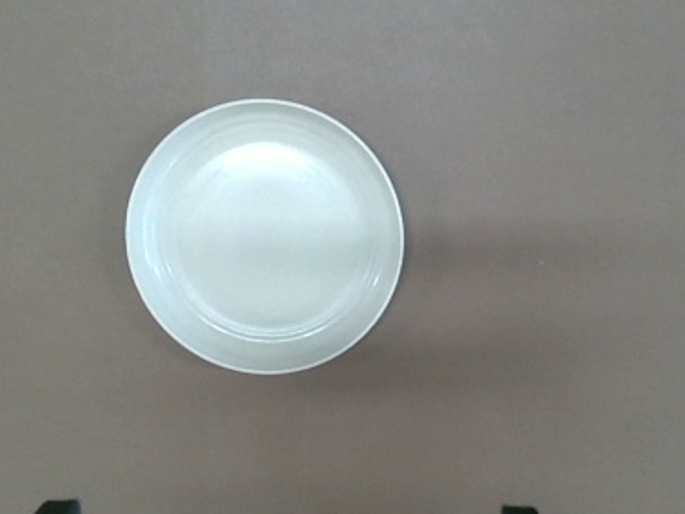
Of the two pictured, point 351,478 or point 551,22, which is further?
point 351,478

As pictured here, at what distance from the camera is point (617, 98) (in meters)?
0.502

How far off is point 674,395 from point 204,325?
14.23 inches

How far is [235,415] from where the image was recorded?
0.556 m

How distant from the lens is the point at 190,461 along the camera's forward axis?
0.564 meters

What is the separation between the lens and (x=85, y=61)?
511 mm

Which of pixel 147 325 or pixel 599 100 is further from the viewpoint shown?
pixel 147 325

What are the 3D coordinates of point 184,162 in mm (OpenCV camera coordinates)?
(-114, -68, 513)

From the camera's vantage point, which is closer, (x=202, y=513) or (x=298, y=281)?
(x=298, y=281)

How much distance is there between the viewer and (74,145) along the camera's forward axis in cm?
52.3

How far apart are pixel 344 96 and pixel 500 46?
11.5 centimetres

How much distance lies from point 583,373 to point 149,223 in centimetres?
34.3

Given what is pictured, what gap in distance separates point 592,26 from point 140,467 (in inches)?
18.73

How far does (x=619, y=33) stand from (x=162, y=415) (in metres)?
0.442

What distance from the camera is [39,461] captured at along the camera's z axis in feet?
1.871

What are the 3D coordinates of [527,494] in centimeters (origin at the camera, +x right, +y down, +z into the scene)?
(14.7, 18.8, 55.8)

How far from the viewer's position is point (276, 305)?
532 millimetres

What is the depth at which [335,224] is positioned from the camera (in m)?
0.521

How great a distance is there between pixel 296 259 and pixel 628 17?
0.290 m

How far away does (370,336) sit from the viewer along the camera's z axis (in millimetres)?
540

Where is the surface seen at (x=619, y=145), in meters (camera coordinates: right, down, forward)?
(0.199, -0.080, 0.508)

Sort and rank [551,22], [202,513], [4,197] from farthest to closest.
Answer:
[202,513]
[4,197]
[551,22]

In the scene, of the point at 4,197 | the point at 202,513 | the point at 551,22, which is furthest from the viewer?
the point at 202,513
